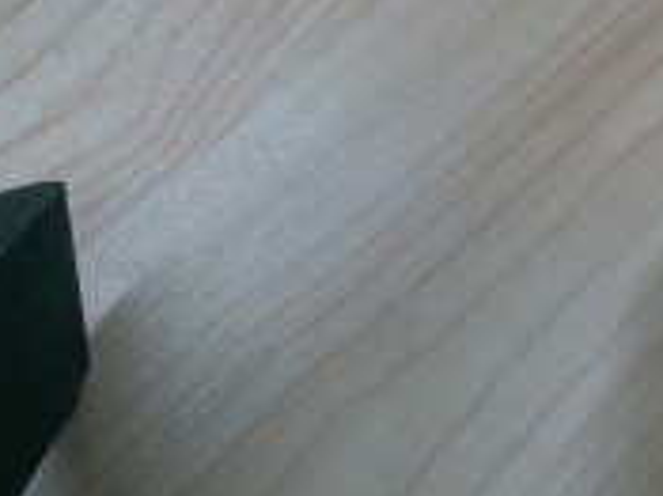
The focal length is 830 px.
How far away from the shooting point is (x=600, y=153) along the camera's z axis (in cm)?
11.6

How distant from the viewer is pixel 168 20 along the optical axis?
126 millimetres

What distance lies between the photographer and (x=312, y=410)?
10.3 cm

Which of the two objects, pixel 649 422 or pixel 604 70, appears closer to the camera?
pixel 649 422

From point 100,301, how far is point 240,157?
2.8 cm

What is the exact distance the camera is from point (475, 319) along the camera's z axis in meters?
0.11

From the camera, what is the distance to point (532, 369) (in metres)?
0.10

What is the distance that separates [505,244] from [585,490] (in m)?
0.03

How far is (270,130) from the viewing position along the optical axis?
0.12m

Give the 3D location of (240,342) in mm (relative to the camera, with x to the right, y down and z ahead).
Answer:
(-12, 12, 107)

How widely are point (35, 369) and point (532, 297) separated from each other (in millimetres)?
62

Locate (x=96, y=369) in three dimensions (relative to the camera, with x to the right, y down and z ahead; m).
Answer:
(-0.030, 0.015, 0.106)

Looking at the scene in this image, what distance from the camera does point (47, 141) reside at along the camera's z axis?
11.8cm

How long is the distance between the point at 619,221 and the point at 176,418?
6.5cm

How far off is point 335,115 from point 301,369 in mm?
38

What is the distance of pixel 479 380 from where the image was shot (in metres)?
0.10

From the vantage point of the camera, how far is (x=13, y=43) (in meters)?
0.12

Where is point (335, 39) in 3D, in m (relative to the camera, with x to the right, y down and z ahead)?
(0.001, -0.031, 0.124)

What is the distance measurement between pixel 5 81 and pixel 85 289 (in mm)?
36

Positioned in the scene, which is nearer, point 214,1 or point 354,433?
point 354,433
